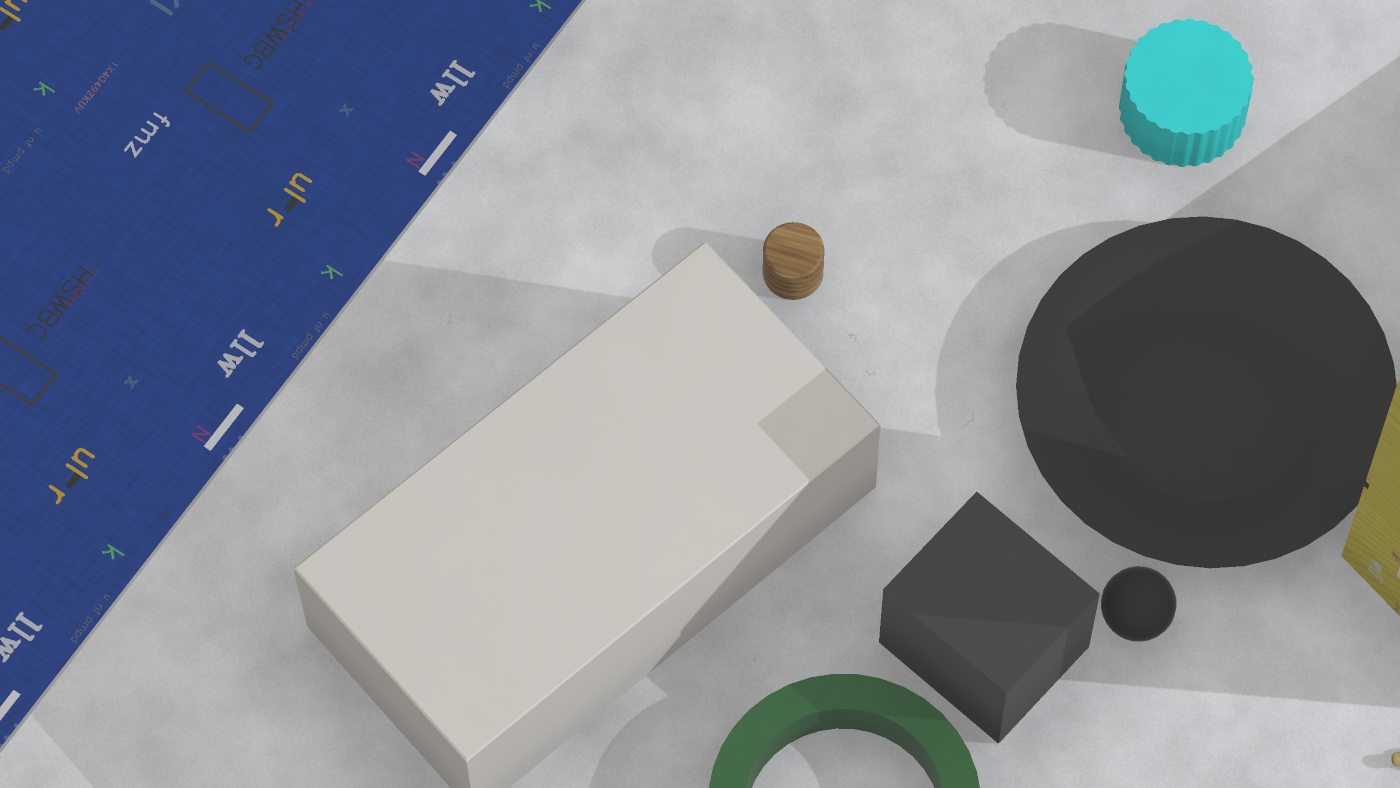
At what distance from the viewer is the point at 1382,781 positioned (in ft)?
6.176

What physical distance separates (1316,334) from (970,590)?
198mm

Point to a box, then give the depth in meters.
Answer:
[590,525], 1.853 meters

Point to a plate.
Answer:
[1205, 391]

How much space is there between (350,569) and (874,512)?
0.218 meters

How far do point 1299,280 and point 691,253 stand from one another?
249mm

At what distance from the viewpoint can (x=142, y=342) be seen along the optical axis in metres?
2.790

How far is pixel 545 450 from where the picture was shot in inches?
73.44

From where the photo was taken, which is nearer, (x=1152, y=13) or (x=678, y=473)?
(x=678, y=473)

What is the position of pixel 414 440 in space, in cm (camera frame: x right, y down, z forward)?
(-11.4, 1.9, 194.0)

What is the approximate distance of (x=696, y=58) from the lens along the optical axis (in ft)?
6.576

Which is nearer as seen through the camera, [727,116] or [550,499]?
[550,499]

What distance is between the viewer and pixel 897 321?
1958 mm

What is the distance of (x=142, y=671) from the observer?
190.3cm

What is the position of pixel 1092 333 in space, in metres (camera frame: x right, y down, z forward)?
(0.157, -0.024, 1.946)

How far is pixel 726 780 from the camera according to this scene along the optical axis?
1.859 meters

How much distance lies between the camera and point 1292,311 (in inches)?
76.72

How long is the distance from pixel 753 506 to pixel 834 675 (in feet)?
0.247

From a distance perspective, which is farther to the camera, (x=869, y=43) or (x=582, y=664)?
(x=869, y=43)
